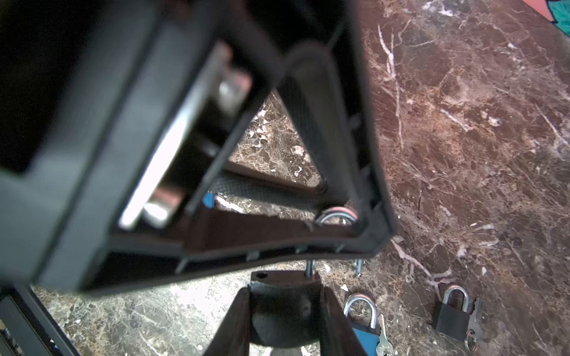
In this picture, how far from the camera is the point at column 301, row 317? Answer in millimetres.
75 millimetres

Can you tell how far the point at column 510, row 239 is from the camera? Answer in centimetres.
23.8 centimetres

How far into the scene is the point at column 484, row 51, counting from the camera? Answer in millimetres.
275 millimetres

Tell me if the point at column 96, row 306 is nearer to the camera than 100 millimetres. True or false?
false

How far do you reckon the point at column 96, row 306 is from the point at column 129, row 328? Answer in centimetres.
4.7 centimetres

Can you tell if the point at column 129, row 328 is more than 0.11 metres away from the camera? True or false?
true

